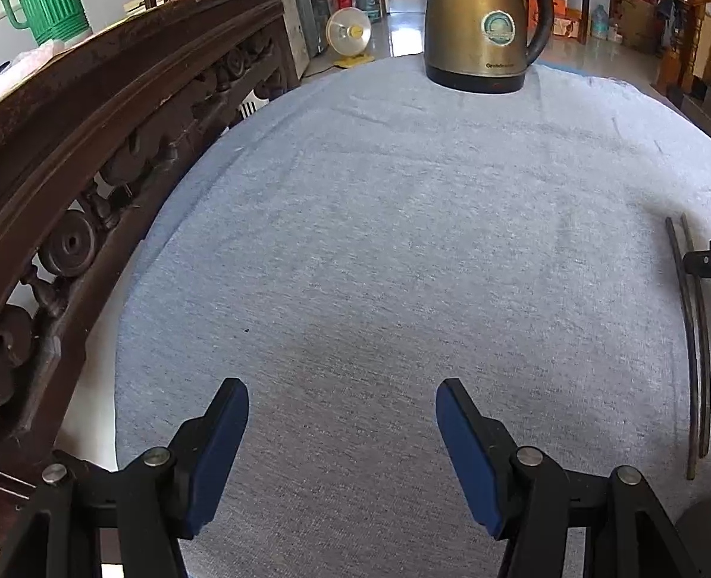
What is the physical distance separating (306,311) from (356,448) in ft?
0.339

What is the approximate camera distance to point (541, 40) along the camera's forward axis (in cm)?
43.6

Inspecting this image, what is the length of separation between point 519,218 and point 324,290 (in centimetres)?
17.5

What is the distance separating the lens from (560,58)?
2246mm

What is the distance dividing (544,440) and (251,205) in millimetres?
312

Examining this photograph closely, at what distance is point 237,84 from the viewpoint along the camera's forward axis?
20.88 inches

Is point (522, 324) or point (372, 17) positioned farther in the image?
point (372, 17)

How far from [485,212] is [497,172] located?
6.6cm

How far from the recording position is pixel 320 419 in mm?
205

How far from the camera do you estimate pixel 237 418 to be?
4.08 inches

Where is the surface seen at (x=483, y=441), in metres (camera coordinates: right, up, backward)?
(0.033, -0.038, -0.083)

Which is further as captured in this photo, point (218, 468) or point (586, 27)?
point (586, 27)

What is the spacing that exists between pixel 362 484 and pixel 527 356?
5.02 inches

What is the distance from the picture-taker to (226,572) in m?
0.148

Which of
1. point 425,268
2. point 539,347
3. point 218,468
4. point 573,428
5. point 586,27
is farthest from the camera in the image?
point 586,27

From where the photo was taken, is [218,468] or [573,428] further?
[573,428]

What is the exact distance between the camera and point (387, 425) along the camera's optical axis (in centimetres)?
19.9

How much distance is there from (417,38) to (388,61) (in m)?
2.711

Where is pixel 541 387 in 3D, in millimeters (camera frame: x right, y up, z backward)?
(115, -60, -198)

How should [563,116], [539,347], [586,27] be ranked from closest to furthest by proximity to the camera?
[539,347] < [563,116] < [586,27]

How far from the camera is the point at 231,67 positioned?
1.659ft

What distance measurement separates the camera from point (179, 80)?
1.227 ft

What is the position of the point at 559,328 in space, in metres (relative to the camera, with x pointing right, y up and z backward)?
(0.139, -0.027, -0.220)
